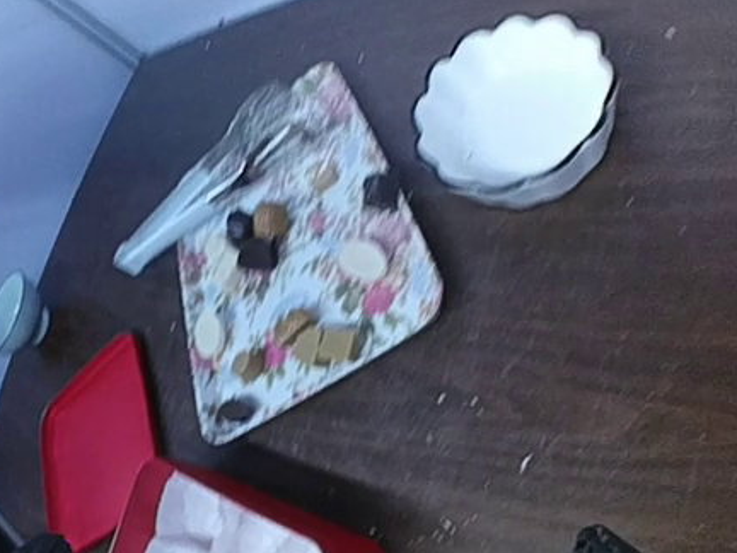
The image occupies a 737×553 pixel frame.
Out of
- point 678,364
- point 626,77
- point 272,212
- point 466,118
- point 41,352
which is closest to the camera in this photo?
point 678,364

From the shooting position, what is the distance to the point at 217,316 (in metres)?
0.463

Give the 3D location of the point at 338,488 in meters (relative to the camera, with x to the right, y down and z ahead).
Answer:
(-0.017, 0.135, 0.353)

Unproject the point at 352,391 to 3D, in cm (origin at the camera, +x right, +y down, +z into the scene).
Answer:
(-1.0, 7.6, 37.8)

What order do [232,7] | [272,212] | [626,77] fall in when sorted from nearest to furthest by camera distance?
[626,77] < [272,212] < [232,7]

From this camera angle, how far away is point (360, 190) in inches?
17.35

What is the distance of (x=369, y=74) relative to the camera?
49.9 centimetres

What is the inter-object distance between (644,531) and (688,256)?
147 millimetres

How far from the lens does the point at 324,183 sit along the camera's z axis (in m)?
0.460

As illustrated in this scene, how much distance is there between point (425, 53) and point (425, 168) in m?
0.122

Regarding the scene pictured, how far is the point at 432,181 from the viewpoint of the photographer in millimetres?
411

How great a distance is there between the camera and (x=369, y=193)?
0.405m

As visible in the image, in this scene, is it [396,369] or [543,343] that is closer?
[543,343]

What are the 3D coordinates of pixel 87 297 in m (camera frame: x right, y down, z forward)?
(-0.331, 0.027, 0.629)

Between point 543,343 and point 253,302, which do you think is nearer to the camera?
point 543,343

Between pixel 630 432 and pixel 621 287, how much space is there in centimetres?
8.1

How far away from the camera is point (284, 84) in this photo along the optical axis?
1.864ft

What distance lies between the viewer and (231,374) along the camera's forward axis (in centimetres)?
43.9

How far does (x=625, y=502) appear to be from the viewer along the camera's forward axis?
0.259m

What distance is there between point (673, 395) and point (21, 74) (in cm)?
89.0

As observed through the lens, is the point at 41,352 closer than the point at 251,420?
No

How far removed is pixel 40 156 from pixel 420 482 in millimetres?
737

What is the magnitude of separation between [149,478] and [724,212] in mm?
411
